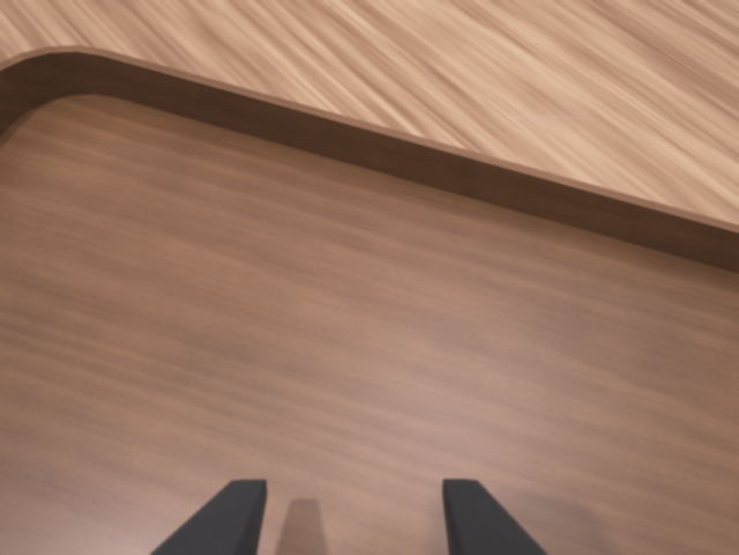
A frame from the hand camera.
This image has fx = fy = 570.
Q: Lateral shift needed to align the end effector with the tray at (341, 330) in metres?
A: left: 0.006
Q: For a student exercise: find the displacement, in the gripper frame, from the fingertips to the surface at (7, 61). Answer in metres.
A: left: 0.116 / up: 0.079 / forward: 0.106
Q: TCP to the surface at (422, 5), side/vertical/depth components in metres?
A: right: 0.024 / up: 0.103 / forward: 0.191
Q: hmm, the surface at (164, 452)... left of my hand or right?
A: left
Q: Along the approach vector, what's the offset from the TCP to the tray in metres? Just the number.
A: 0.062
